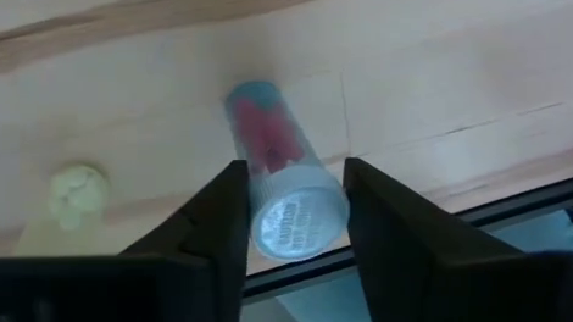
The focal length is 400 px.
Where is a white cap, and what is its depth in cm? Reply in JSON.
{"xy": [298, 196], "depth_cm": 9.0}
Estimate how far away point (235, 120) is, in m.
0.132
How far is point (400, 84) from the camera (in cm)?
15.6
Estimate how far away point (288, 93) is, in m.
0.149
